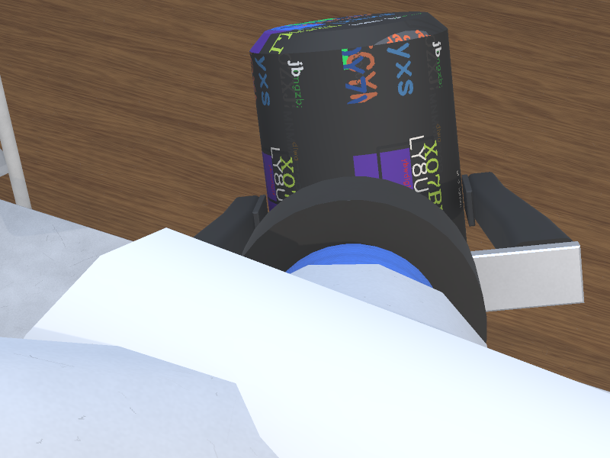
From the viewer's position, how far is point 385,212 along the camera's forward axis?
33.1 cm

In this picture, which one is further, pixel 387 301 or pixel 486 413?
pixel 387 301

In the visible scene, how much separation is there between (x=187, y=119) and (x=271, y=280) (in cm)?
234.7

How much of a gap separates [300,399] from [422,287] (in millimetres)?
90

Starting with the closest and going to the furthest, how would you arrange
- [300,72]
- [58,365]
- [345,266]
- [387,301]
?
[58,365], [387,301], [345,266], [300,72]

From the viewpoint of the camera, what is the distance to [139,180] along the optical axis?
2.413 meters

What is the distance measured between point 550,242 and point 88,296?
0.192 meters

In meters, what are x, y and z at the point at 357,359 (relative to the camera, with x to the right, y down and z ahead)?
(0.008, 0.019, 0.192)

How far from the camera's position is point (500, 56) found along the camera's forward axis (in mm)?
2652

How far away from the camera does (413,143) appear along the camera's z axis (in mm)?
459

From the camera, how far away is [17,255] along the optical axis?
90.6cm

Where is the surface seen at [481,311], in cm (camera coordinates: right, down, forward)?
(4.5, 2.1, 33.5)

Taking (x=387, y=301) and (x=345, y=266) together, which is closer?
(x=387, y=301)

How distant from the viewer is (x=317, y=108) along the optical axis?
45.4 centimetres

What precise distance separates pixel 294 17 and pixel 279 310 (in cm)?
262.0

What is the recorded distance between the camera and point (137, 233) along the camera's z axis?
2309mm

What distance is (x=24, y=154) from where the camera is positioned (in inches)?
97.64

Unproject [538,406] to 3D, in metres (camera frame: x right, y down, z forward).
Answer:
(0.033, 0.025, 0.188)

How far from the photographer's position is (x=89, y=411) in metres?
0.173

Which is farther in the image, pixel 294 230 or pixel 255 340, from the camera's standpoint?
pixel 294 230

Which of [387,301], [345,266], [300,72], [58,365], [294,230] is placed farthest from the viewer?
[300,72]

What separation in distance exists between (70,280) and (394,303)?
25.86 inches

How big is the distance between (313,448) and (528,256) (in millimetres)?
192
